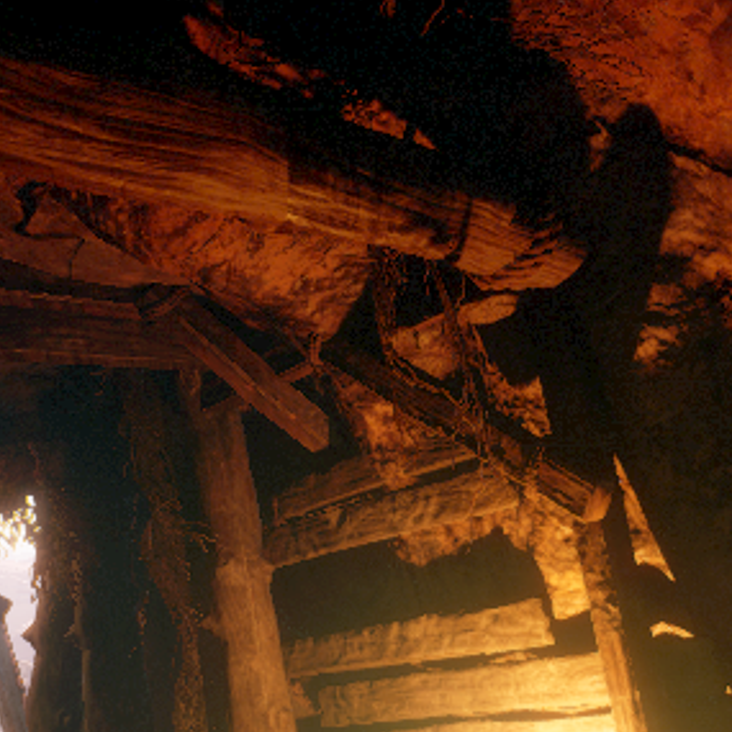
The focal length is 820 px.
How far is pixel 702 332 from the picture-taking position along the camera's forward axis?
3.38m

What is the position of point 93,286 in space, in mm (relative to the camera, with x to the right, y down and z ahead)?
(-1301, -364, 4574)

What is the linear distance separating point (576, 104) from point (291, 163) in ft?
4.77

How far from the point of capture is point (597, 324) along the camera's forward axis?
345 cm

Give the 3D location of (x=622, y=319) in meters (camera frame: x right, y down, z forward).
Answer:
(1.11, -0.20, 3.42)

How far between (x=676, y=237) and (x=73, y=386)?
14.1ft

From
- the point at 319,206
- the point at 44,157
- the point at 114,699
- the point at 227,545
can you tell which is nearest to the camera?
the point at 44,157

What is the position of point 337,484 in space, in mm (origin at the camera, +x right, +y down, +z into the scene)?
(-134, 713, 4933)

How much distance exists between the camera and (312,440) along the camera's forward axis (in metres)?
5.05

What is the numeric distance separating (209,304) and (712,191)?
2876 millimetres

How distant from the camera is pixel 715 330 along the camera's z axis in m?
3.37

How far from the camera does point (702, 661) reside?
10.6 feet

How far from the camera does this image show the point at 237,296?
454 cm

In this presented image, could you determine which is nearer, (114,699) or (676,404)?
(676,404)

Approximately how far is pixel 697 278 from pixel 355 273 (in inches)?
65.3

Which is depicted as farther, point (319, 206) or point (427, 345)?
point (427, 345)

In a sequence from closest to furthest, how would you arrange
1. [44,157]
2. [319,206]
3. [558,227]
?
[44,157]
[319,206]
[558,227]

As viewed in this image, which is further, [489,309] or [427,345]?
[427,345]

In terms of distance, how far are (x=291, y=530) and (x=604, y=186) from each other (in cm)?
294

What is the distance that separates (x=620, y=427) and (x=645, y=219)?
902 millimetres

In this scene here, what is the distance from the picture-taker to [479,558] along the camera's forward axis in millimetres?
4358

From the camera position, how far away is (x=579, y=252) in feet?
10.9

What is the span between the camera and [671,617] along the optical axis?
3.65 m
